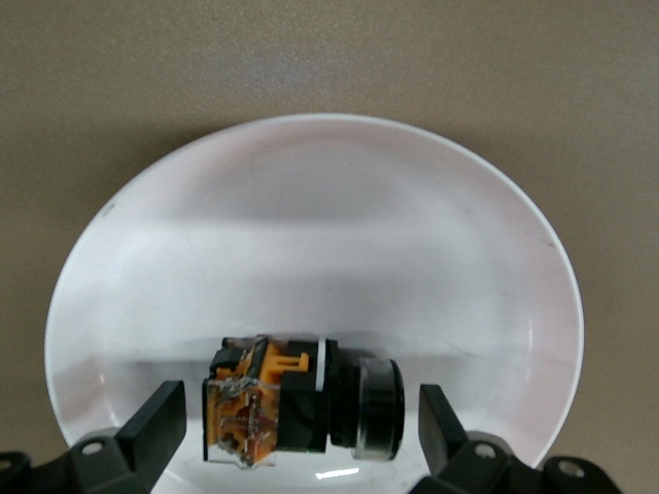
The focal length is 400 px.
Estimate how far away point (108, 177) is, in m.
0.130
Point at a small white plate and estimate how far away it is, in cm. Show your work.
Pixel: (365, 232)
Edge pixels: (51, 304), (580, 304)
Size in pixels = 580 − 51 = 529 px
True size ≈ 17.0 cm
Distance from the camera = focal length × true size / size in pixels = 400 × 17.0 / 529 = 12.9 cm
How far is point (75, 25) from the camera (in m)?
0.116
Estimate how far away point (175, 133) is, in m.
0.127
